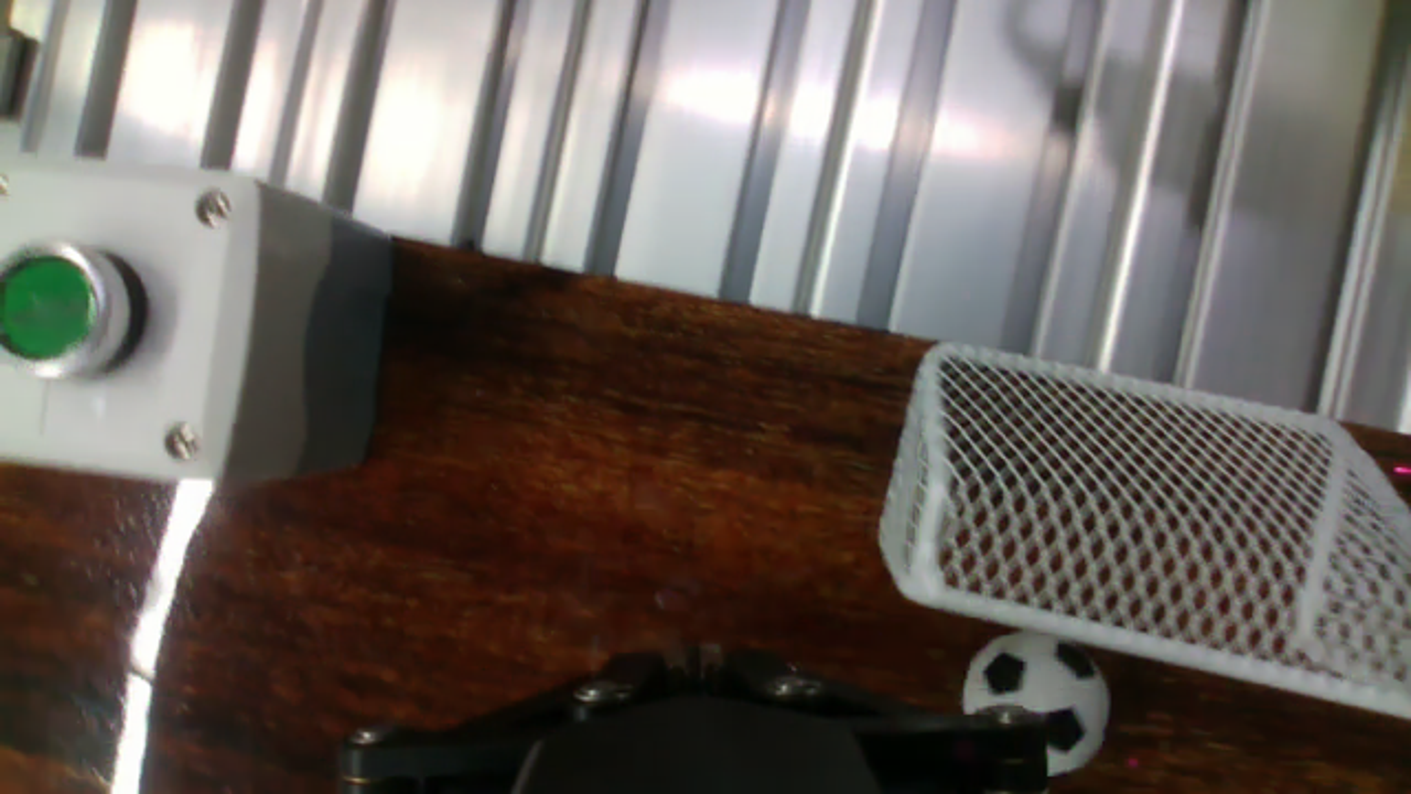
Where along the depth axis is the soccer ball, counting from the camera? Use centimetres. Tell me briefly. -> Approximately 26.6 cm.
